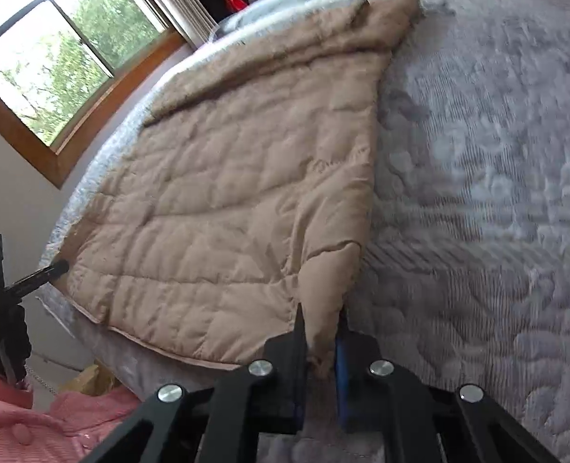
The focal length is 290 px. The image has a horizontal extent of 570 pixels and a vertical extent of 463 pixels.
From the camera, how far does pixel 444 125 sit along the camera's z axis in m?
0.178

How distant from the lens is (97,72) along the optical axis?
4.581 ft

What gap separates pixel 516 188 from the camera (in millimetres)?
131

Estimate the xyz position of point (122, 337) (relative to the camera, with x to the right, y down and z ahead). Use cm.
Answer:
(-16.4, 10.1, 24.3)

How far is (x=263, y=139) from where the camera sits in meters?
0.256

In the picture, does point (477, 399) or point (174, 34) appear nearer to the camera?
point (477, 399)

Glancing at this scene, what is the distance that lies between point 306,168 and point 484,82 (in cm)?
17.2

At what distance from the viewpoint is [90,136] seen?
133.9cm

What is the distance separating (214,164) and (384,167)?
0.544 feet

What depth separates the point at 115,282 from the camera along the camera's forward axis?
268 millimetres

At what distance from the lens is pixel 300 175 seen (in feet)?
0.683

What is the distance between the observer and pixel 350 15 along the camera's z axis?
0.277 m

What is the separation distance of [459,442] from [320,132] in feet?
0.706

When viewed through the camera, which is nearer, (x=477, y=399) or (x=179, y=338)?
(x=477, y=399)

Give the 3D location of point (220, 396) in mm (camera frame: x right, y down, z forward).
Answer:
(-18, 42, 65)

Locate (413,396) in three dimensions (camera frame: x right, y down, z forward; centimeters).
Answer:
(3.1, 4.2, 5.9)

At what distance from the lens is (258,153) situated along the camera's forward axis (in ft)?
0.816

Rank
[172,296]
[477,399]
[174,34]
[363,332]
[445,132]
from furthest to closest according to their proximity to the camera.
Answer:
1. [174,34]
2. [172,296]
3. [445,132]
4. [363,332]
5. [477,399]

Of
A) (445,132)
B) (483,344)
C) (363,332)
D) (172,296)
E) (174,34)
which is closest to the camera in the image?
(483,344)

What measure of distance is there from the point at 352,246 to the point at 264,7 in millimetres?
1282

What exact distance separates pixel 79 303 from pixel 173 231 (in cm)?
17.6
